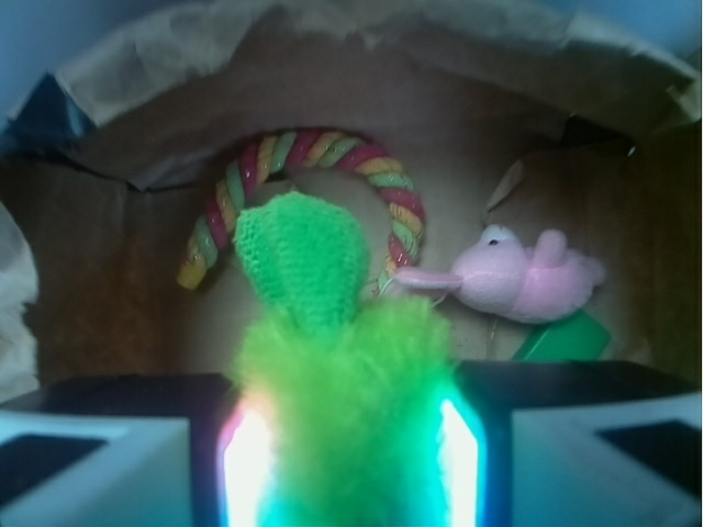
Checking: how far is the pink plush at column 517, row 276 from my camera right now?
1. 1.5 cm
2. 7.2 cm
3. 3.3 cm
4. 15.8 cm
4. 15.8 cm
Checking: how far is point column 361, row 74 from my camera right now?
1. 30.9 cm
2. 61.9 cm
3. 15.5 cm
3. 15.5 cm
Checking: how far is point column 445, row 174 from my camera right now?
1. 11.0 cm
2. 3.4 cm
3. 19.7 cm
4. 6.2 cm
3. 19.7 cm
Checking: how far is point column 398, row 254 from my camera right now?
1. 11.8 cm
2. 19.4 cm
2. 19.4 cm
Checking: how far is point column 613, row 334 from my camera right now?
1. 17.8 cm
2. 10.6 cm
1. 17.8 cm
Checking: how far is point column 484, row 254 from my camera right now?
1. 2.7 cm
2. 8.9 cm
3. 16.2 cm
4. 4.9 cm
3. 16.2 cm
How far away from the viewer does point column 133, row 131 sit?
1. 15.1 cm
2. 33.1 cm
1. 15.1 cm
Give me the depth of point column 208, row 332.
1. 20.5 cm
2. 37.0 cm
1. 20.5 cm
